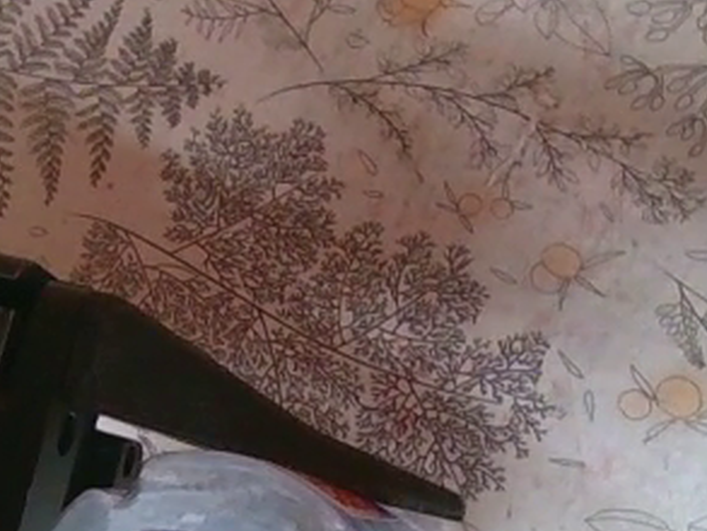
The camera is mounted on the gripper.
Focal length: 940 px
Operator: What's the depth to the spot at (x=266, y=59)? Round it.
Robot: It's 30 centimetres away.
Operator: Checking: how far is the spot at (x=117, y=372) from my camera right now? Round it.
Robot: 15 centimetres, roughly.
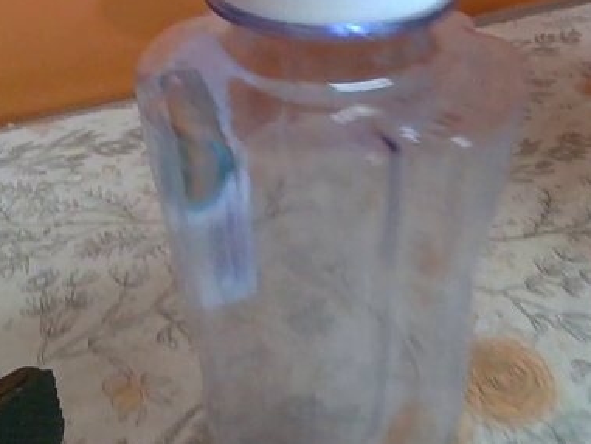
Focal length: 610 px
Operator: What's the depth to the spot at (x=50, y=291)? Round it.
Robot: It's 26 centimetres away.
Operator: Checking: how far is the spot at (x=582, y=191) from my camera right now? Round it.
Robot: 31 centimetres, roughly.
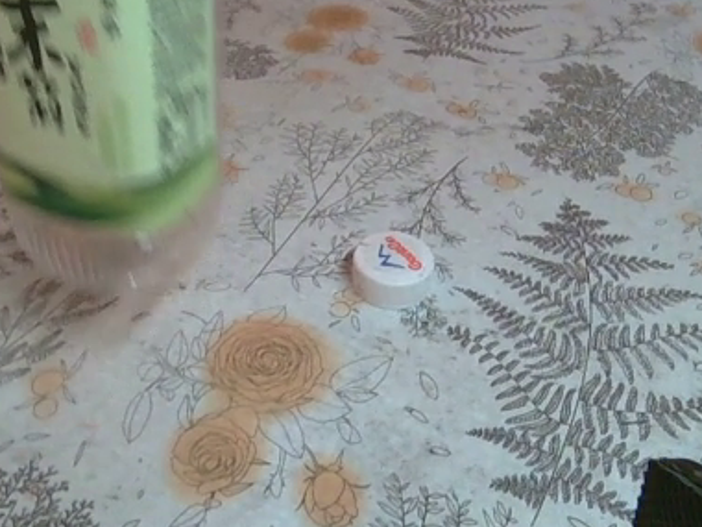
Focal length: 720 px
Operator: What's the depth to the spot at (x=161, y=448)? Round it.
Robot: It's 23 centimetres away.
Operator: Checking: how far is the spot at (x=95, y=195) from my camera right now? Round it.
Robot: 20 centimetres, roughly.
